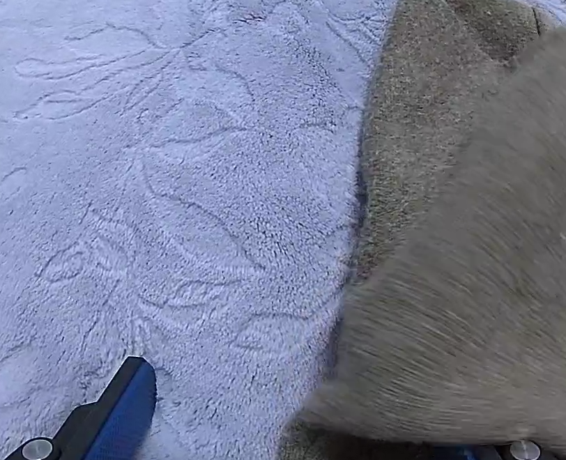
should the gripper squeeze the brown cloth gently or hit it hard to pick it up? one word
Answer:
Gently
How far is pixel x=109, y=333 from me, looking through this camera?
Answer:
About 11.2 cm.
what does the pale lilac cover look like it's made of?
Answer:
It looks like a soft, plush fleece-type fabric.
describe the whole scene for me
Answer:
A pale lilac, fuzzy cover with a raised leaf pattern fills the left side of the view. A brown cloth with a furry-looking surface lies over the right side. Parts of the gripper show at the bottom edge.
